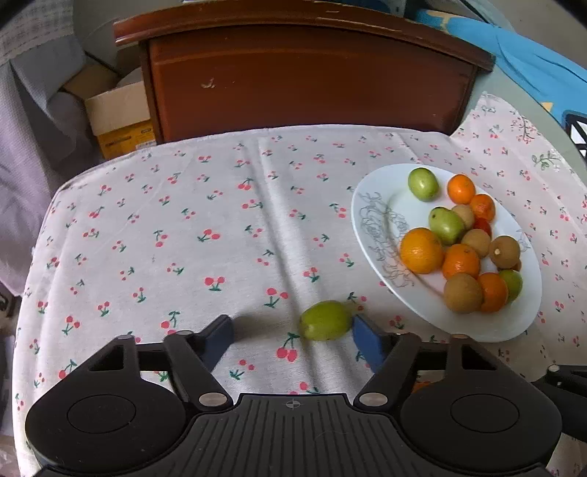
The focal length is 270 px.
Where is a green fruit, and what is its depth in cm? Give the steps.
Pixel: (327, 320)
Edges: (325, 301), (325, 340)
Span in the image = 340 - 301 = 39 px
Physical span ≈ 2.3 cm
Distance from the camera = focal length · physical span / span in the image = 270 · 2.3 / 39 = 15.9 cm
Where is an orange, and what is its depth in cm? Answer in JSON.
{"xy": [420, 247], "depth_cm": 17.7}
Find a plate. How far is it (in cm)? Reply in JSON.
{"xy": [384, 207], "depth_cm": 23.0}
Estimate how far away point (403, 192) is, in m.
0.251
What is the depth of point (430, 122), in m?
0.350
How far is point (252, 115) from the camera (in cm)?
29.6
